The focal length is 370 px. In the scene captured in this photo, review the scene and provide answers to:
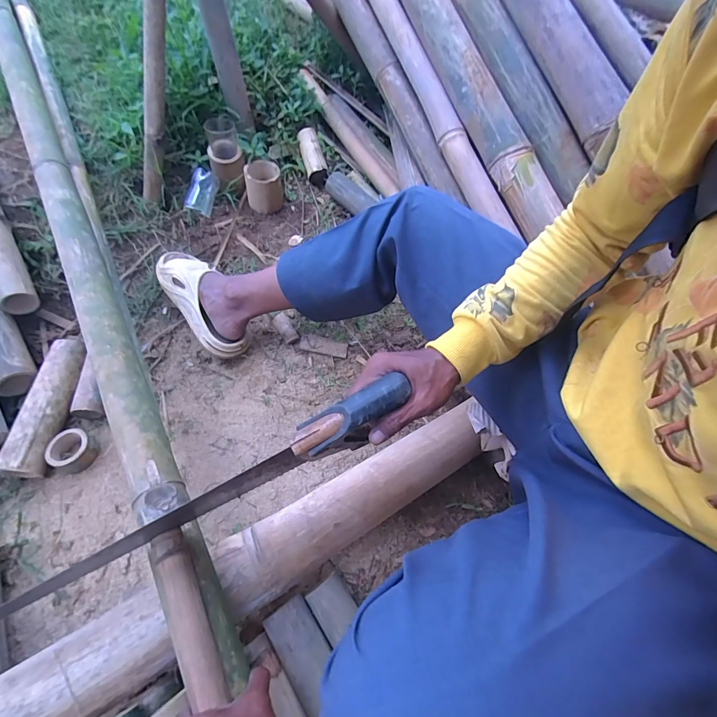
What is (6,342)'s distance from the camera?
64.6cm

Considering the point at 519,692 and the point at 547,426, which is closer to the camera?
the point at 519,692

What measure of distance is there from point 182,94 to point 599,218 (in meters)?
0.929

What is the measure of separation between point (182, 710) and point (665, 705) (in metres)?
0.394

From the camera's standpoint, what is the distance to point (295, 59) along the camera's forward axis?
3.281ft

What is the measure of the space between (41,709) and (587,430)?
565mm

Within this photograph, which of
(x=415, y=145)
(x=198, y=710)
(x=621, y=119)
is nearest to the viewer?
(x=621, y=119)

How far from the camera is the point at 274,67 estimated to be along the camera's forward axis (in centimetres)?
97.4

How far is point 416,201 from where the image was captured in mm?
517

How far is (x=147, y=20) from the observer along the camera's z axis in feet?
2.258

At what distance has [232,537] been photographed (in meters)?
0.471

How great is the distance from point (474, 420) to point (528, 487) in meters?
0.237

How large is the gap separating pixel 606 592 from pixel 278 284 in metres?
0.577

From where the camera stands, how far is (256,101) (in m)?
0.918

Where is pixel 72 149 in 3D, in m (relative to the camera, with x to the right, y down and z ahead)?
(-0.610, -0.446, 0.793)

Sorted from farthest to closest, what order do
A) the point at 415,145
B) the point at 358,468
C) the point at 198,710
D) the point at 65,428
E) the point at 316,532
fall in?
the point at 415,145
the point at 65,428
the point at 358,468
the point at 316,532
the point at 198,710

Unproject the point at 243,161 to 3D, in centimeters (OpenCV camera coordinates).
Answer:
(-27.0, -46.3, 87.2)

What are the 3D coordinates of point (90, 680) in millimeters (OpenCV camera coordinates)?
(-266, 320, 369)

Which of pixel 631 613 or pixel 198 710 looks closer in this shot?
pixel 631 613

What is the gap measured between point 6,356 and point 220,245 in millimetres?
444

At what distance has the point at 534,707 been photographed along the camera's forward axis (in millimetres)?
147

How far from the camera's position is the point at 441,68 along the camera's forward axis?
28.06 inches

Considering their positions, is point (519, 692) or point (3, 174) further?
point (3, 174)
